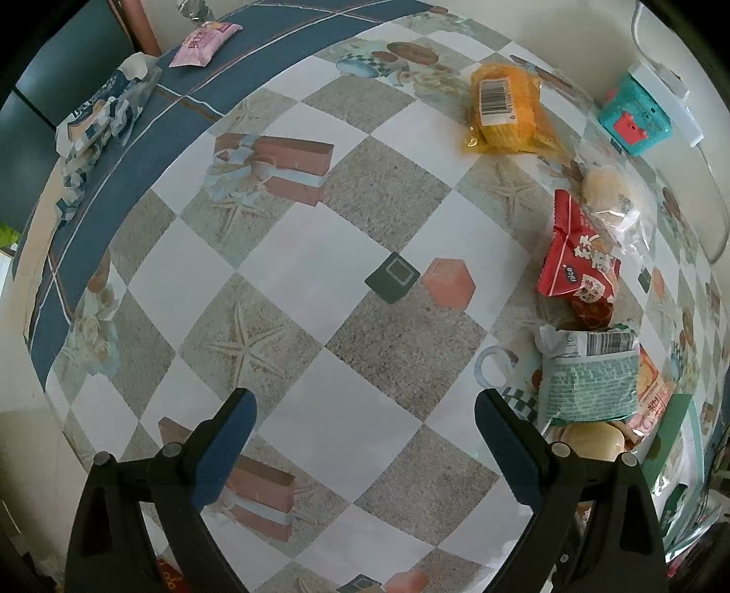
estimated 3D distance, the surface at (386, 199) to the surface at (509, 262) ... 0.085 m.
the surface at (231, 279) camera range ... 0.147 m.
camera range to the surface at (277, 542) ... 0.125 m.
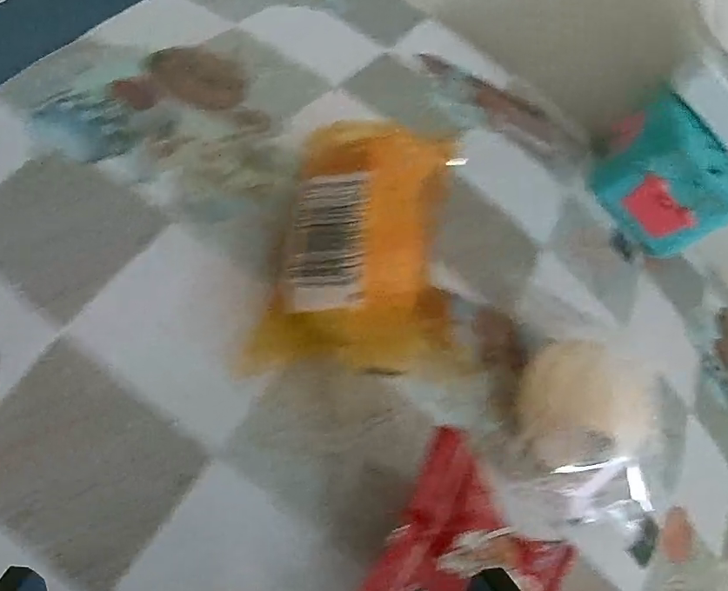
estimated 3D distance, the surface at (700, 351) to the surface at (591, 214) ... 0.118 m.
the surface at (338, 384) camera range ... 0.190 m.
camera range to the surface at (591, 214) ... 0.312 m.
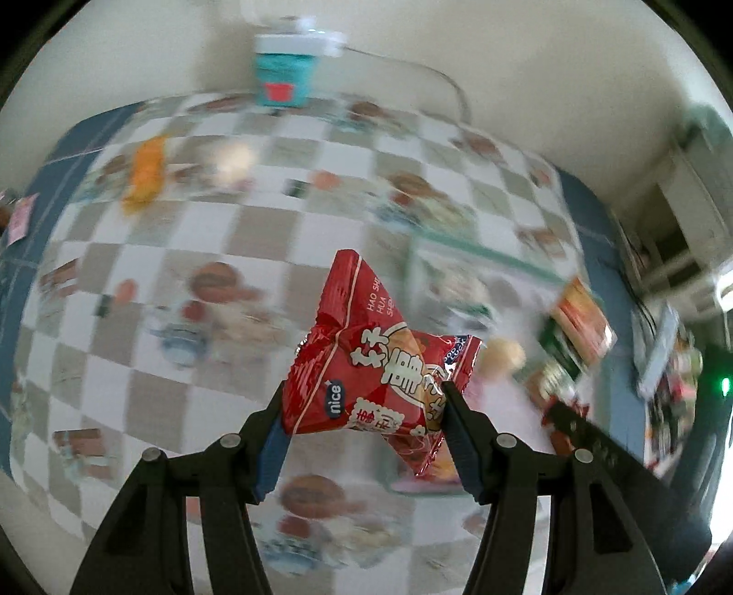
estimated 3D distance, the surface at (375, 144) to the surface at (277, 376) ... 0.312 m.
the surface at (530, 439) camera range ... 0.238 m.
camera range to the surface at (444, 217) ... 0.306 m.
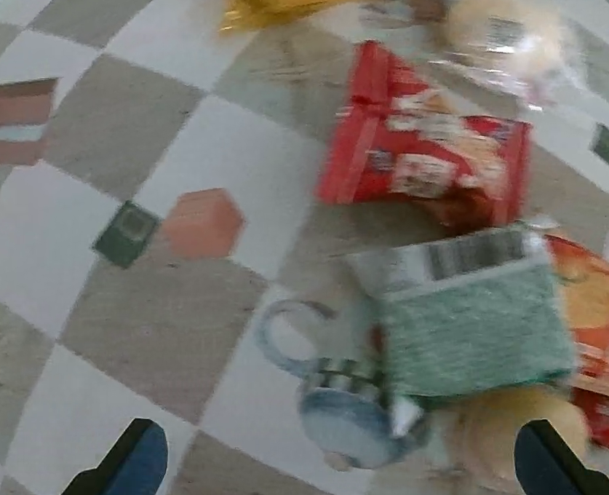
estimated 3D distance, the surface at (172, 368) to the surface at (438, 165) ... 0.120 m.
the surface at (513, 145) camera range ... 0.180 m.
camera range to the surface at (51, 494) ... 0.138 m.
